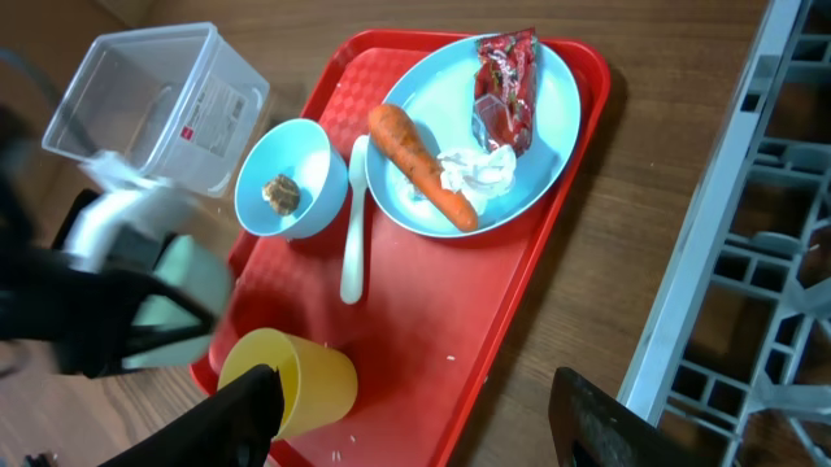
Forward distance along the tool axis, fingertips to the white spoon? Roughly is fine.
27 cm ahead.

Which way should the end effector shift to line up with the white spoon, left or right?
Easy: left.

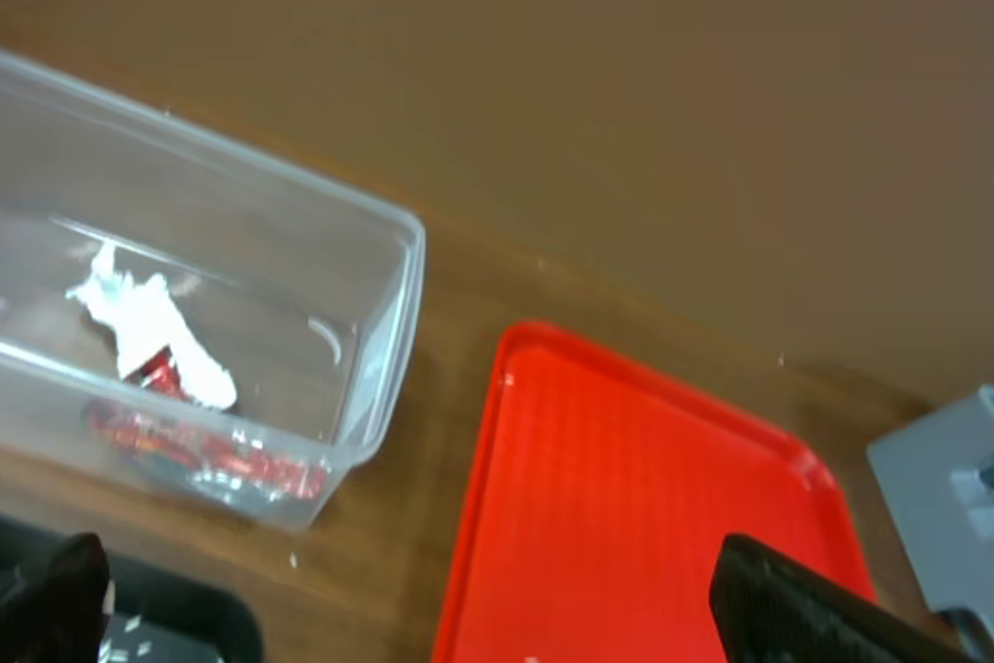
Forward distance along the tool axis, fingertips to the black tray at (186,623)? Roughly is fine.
12 cm ahead.

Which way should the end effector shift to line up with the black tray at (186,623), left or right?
Easy: left.

